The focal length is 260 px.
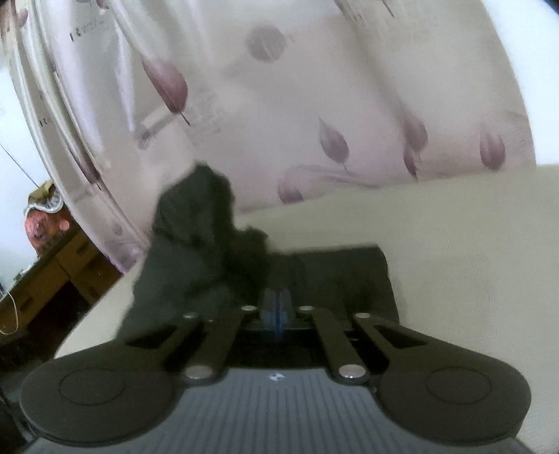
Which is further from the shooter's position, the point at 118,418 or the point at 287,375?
the point at 287,375

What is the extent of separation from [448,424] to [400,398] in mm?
14

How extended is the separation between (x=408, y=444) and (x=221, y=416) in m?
0.039

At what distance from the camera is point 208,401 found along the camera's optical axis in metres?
0.049

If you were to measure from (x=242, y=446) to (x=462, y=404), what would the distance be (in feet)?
0.161

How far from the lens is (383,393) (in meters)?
0.050

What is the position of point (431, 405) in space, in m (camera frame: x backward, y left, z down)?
(-0.043, -0.034, 0.037)

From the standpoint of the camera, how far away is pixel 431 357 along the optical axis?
0.059 meters

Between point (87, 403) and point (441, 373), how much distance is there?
88mm

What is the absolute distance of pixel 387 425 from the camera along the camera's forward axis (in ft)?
0.132

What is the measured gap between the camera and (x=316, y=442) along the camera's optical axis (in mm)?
39

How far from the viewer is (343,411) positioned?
0.047 meters

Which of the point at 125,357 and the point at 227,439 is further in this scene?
the point at 125,357

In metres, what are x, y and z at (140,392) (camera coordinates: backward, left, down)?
(-0.048, 0.033, 0.036)

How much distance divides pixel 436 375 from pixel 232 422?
51 mm

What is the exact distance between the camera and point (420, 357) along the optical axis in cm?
6.0

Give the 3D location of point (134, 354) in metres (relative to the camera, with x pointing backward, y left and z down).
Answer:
(-0.061, 0.042, 0.032)

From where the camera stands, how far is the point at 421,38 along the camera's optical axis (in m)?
0.189

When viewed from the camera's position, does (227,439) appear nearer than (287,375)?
Yes

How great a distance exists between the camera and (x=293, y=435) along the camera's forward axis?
0.133 feet
